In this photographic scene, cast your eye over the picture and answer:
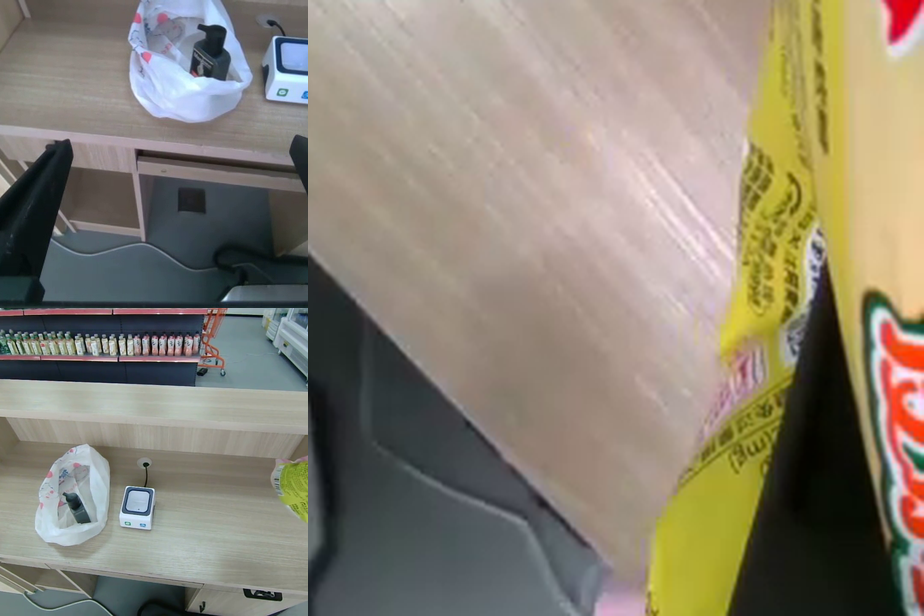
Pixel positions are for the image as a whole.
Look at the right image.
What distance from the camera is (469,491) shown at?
1169mm

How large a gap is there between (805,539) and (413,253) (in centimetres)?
34.3

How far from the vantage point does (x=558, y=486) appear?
40.1 centimetres

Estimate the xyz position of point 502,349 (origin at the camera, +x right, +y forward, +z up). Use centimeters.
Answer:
(-4.6, 40.2, -1.8)

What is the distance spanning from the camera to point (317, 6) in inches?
15.92

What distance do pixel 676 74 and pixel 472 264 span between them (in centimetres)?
13.1

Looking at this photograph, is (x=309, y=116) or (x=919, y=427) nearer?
(x=919, y=427)

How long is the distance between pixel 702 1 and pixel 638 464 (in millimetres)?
226

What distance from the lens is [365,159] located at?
0.401 meters

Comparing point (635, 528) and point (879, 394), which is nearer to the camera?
point (879, 394)

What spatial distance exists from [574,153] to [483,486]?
0.812m

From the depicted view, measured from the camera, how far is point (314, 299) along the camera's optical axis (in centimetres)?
111.3

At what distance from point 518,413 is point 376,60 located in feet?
0.534

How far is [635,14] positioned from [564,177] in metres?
0.088

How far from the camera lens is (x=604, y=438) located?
0.404m

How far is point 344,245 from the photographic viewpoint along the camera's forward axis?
39.7cm

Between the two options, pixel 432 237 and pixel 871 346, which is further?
pixel 432 237

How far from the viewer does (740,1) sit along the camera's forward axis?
1.421 feet

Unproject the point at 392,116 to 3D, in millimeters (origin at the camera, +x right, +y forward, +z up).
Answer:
(-91, 404, 82)

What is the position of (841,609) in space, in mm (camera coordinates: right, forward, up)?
(18, 69, -25)

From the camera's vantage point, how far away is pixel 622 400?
0.407 m
